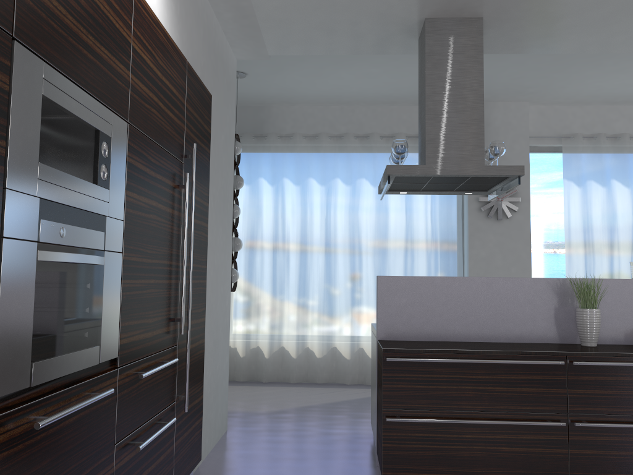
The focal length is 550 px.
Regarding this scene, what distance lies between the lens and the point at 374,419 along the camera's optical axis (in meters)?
4.08

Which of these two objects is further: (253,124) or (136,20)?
(253,124)

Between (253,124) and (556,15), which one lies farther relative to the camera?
(253,124)

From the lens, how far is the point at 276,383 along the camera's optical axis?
6.73m

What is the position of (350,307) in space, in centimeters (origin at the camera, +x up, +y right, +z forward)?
(-85, 42, 672)

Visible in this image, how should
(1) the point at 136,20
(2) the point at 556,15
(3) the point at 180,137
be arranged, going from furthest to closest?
(2) the point at 556,15
(3) the point at 180,137
(1) the point at 136,20

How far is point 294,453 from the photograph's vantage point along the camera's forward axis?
3999mm

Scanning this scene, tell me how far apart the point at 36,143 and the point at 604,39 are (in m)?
4.36

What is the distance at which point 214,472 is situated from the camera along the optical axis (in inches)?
141

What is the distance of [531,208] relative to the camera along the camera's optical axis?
695cm

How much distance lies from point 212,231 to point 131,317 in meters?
1.73

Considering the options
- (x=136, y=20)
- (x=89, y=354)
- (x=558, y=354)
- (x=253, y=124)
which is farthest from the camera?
(x=253, y=124)

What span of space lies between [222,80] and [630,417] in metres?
3.63

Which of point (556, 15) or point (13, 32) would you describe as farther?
point (556, 15)

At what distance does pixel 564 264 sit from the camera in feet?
22.6

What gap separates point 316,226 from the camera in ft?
22.5

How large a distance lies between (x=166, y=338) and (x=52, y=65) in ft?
5.00

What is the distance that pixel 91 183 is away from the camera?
1945 mm

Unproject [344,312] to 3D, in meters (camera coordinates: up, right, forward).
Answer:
(-0.92, 0.34, 6.74)

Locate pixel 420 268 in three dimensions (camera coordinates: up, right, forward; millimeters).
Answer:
(-385, 1284, 6755)

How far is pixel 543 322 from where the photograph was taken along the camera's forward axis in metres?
3.76

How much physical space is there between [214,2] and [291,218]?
132 inches

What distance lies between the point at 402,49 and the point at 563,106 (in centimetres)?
332
